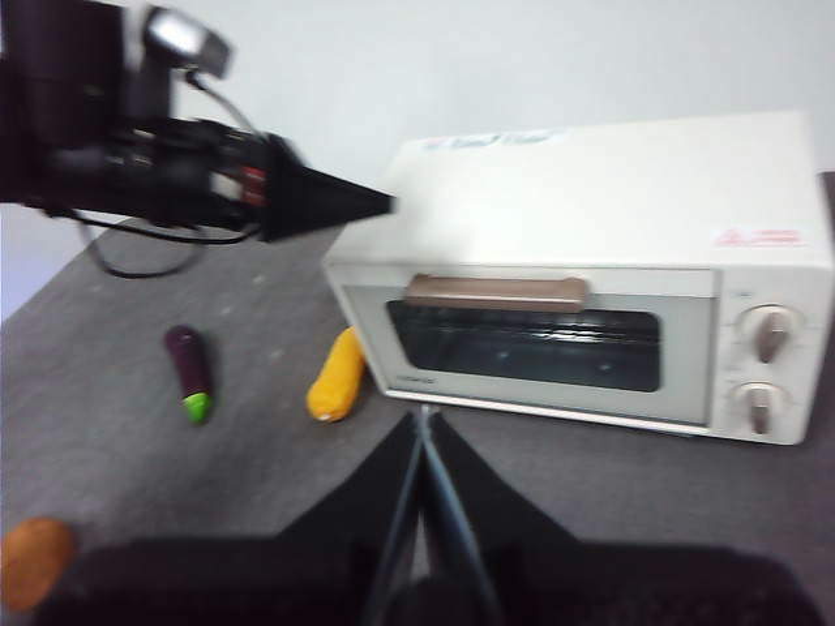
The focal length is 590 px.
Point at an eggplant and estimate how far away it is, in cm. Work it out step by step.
Pixel: (191, 368)
Edge pixels: (179, 377), (210, 368)
Span in the image = √((210 - 179)² + (377 - 368)²) = 32 px
Real span ≈ 3.6 cm
Depth = focal length · real span / span in the image = 590 · 3.6 / 32 = 66.4 cm
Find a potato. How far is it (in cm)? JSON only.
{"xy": [35, 562], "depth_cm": 50.6}
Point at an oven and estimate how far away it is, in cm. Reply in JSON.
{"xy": [587, 281], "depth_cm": 40.7}
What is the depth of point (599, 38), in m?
0.68
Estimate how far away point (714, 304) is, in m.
0.39
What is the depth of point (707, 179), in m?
0.43
